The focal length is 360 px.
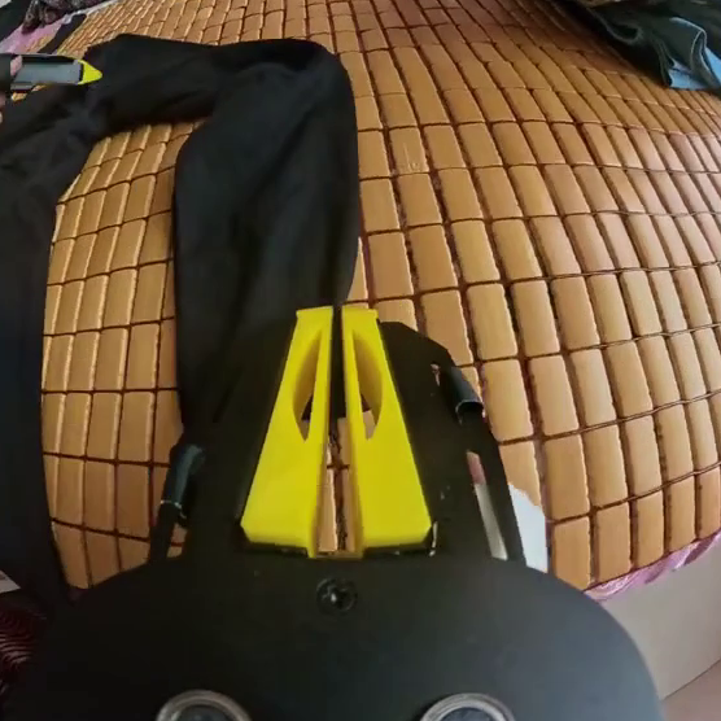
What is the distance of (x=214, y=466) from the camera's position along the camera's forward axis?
6.9 cm

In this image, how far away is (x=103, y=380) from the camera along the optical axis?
167 mm

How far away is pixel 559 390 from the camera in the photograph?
153 mm

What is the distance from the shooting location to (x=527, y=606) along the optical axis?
4.7 centimetres

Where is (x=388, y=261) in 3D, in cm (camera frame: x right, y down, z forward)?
(1.4, -4.8, 17.2)

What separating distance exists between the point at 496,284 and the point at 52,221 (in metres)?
0.305

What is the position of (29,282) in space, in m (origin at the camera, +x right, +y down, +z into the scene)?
(-0.217, -0.044, 0.173)

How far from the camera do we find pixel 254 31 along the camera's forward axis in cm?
23.8

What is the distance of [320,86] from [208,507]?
0.255m

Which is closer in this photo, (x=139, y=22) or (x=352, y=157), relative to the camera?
(x=352, y=157)

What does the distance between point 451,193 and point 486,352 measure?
88 mm

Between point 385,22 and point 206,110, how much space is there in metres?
0.180

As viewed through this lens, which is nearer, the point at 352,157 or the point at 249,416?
the point at 249,416

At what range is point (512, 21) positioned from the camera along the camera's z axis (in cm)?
22.5

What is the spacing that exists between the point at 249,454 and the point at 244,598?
0.031 meters

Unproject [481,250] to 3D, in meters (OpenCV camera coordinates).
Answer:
(0.061, -0.053, 0.170)

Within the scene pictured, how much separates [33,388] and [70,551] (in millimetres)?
96

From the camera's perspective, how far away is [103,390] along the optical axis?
0.166m

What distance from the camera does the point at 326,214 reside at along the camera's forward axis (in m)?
0.181

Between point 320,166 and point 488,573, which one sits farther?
point 320,166

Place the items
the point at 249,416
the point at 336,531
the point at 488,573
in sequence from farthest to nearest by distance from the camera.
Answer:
the point at 336,531
the point at 249,416
the point at 488,573

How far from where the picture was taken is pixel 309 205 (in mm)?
182

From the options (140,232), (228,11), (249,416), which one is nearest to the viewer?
(249,416)
